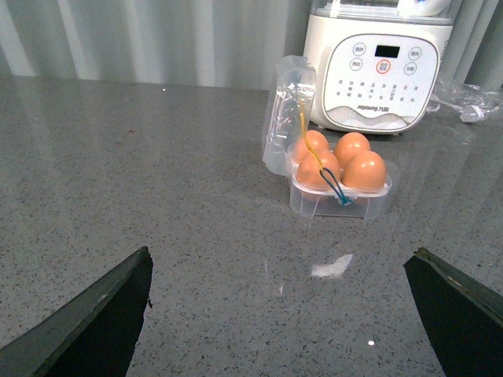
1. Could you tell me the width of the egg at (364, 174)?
~3.9 cm.
